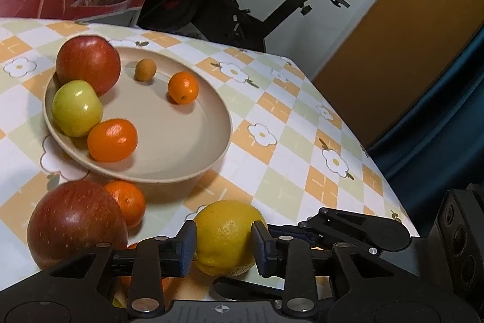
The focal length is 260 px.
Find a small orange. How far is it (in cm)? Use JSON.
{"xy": [182, 86], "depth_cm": 28.5}
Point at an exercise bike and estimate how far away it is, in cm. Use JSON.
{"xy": [178, 0], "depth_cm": 112.4}
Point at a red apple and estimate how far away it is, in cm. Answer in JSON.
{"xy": [87, 57], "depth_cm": 20.2}
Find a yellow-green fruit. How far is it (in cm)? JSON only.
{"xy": [225, 223], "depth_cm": 16.6}
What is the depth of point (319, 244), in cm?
19.8
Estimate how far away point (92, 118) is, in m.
0.195
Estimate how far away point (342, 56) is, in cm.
75.4
